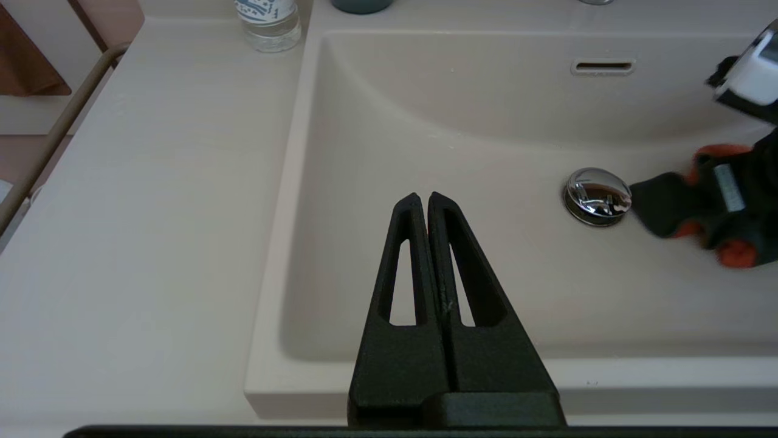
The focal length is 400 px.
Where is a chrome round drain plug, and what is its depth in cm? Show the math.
Location: (598, 196)
Edges: (566, 182), (626, 212)
Apparent size = sqrt((626 - 566)**2 + (212 - 182)**2) = 67 px
Physical size ~ 7.0 cm
Depth = focal length * physical size / apparent size = 400 * 7.0 / 67 = 41.8 cm
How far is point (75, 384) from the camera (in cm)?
29.4
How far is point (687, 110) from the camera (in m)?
0.461
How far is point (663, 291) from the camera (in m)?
0.387
